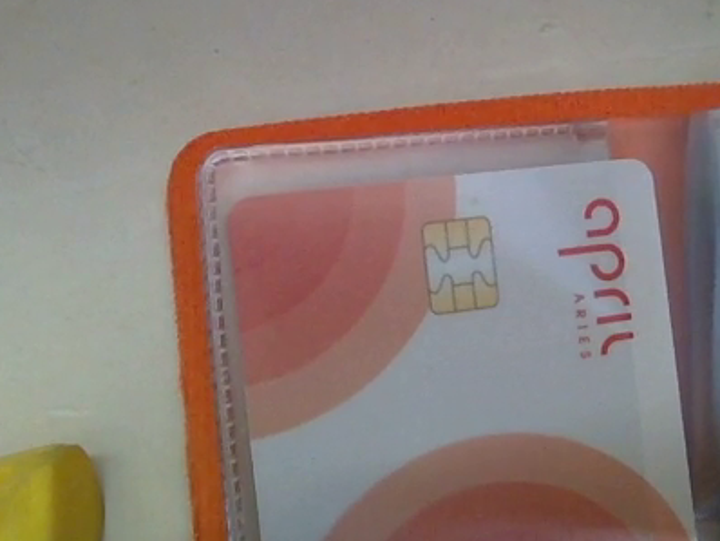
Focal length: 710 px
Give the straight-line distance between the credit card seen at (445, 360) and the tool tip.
0.016m
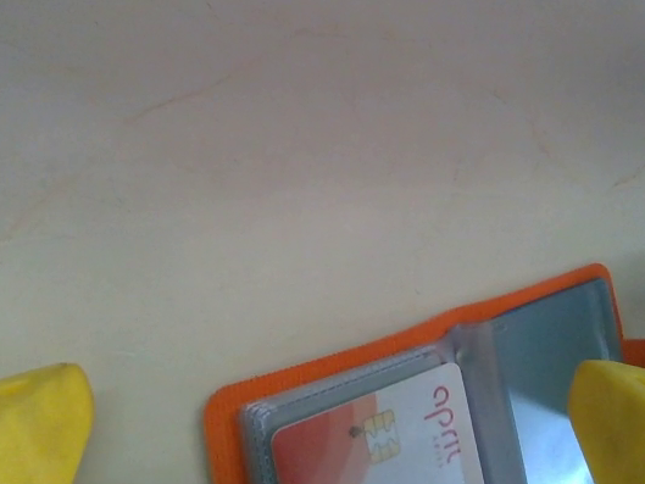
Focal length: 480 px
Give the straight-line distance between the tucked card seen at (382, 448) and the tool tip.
0.041m
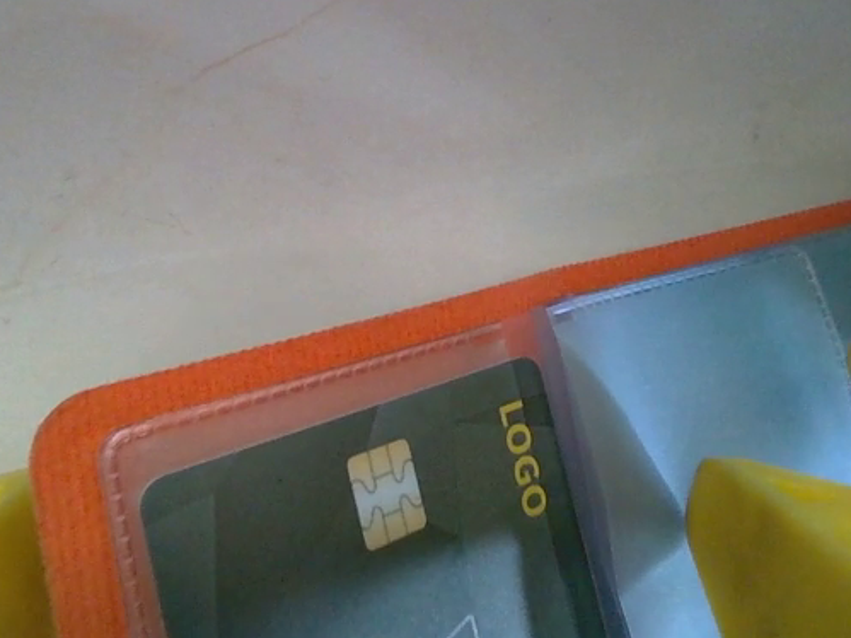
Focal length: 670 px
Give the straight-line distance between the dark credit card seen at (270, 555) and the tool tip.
0.019m
